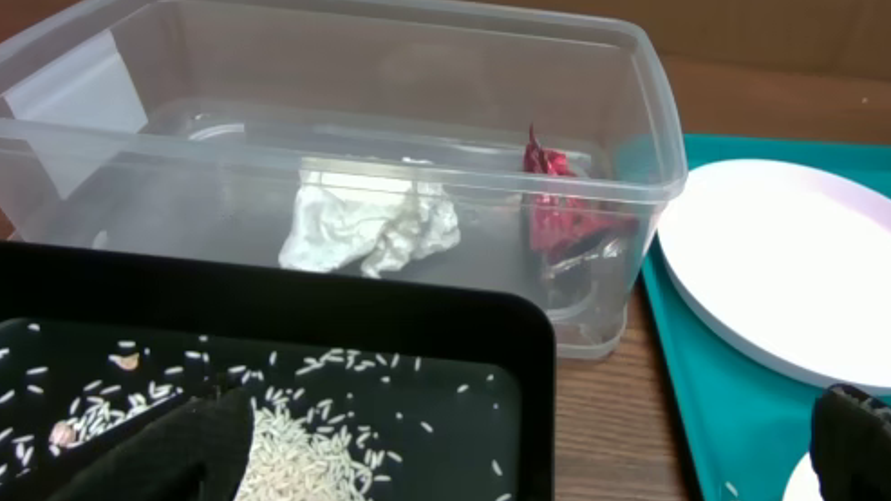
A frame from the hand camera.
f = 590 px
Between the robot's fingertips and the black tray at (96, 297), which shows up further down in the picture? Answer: the robot's fingertips
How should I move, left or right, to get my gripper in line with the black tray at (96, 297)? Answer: left
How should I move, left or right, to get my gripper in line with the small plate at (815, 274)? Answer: right
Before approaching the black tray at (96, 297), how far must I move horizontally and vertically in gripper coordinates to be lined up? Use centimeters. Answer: 20.1 left and 8.5 down
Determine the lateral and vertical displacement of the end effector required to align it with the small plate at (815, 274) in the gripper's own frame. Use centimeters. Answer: 16.9 right and 12.3 down
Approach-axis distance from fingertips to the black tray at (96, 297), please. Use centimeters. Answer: 14.9
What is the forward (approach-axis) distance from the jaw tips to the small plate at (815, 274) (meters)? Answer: 0.227
